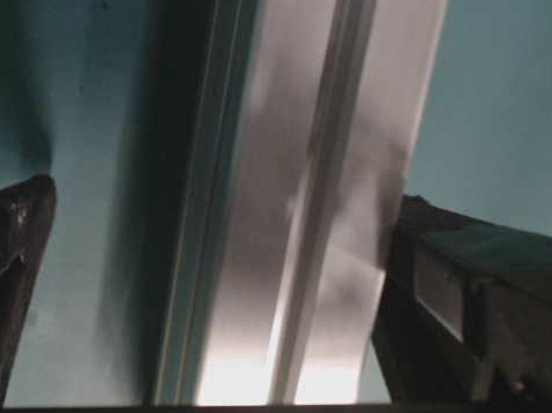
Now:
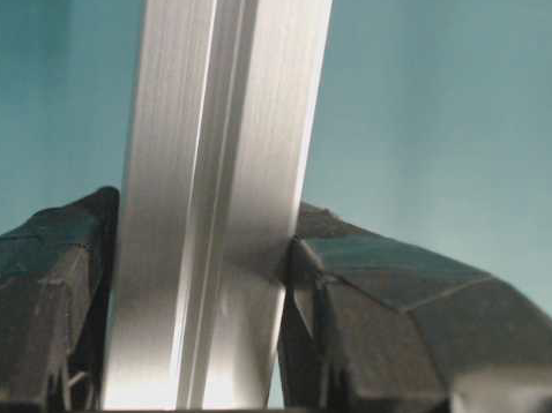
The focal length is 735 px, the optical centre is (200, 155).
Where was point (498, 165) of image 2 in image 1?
out of view
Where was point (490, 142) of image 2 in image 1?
out of view
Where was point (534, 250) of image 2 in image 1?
out of view
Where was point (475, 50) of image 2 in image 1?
out of view
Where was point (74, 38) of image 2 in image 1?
out of view
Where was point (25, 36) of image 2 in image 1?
out of view
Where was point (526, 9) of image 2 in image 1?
out of view
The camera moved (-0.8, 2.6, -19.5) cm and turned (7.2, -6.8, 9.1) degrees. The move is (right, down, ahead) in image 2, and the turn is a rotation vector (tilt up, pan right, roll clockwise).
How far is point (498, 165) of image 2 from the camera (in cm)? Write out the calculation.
Same point in image 1: out of view, so can't triangulate
Estimated depth ~ 37.7 cm
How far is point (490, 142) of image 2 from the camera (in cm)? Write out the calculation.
Same point in image 1: out of view, so can't triangulate
Estimated depth ~ 37.5 cm
